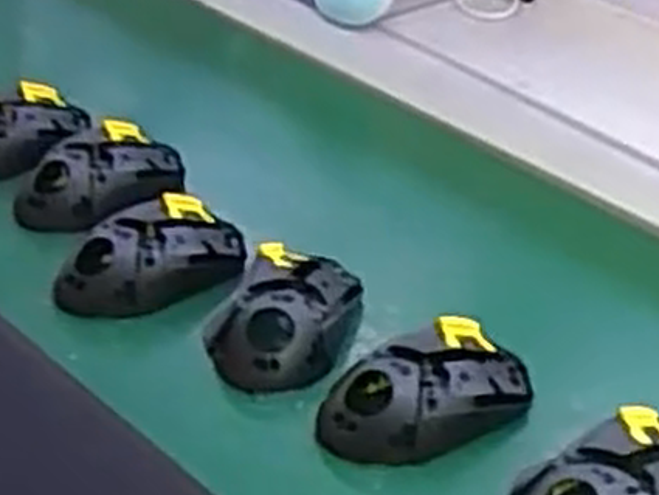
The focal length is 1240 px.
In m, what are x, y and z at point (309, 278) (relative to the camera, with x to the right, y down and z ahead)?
(-0.011, 0.017, 0.698)

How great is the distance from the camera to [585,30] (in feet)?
3.479

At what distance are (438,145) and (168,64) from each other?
249mm

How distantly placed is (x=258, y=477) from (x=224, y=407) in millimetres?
46

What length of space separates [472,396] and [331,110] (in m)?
0.355

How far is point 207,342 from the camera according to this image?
0.671 metres

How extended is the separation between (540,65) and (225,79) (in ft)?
0.813

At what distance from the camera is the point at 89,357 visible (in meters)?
0.661

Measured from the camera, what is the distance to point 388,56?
101.4 cm

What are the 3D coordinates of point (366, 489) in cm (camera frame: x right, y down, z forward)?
(1.8, 11.9, 60.5)

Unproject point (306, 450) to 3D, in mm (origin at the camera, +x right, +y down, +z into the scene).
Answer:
(-12, 102, 621)

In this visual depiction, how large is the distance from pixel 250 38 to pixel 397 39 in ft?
0.401

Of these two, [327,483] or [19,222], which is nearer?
[327,483]

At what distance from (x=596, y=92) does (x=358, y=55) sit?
19.1 centimetres

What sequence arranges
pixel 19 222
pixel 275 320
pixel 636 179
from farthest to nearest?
pixel 636 179 → pixel 19 222 → pixel 275 320

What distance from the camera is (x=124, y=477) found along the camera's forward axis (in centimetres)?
56.1

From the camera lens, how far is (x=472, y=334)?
662mm

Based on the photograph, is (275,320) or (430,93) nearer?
(275,320)

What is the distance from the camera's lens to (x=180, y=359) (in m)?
0.660

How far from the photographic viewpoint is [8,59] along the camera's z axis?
3.465ft

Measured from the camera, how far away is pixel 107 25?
3.460 feet

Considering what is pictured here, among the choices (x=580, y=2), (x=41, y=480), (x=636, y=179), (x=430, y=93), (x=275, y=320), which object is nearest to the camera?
(x=41, y=480)

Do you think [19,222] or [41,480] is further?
[19,222]
